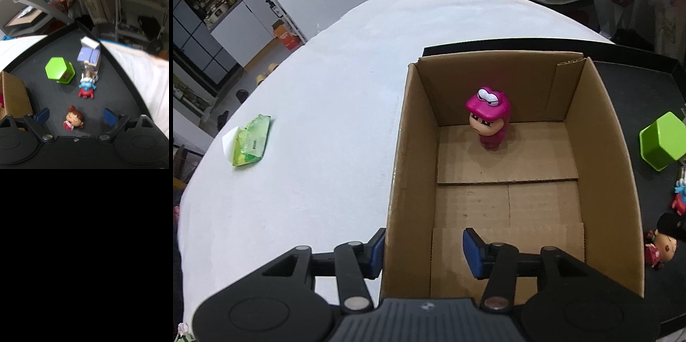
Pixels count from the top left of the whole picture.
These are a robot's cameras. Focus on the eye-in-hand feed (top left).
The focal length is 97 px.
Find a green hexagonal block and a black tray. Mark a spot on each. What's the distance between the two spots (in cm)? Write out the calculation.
Green hexagonal block: at (59, 70), depth ~ 18.2 cm
Black tray: at (122, 73), depth ~ 17.7 cm
Offset across the image ~ 12.6 cm
Depth offset = 18.2 - 17.7 = 0.5 cm
Straight-line distance = sqrt(offset across the image**2 + depth offset**2) = sqrt(12.6**2 + 0.5**2) = 12.6 cm
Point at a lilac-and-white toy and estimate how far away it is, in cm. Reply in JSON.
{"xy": [89, 54], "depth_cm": 18.7}
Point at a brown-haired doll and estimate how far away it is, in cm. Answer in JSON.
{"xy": [74, 119], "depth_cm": 16.5}
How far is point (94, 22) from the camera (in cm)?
48.7
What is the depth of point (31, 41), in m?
0.328
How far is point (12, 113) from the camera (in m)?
0.136
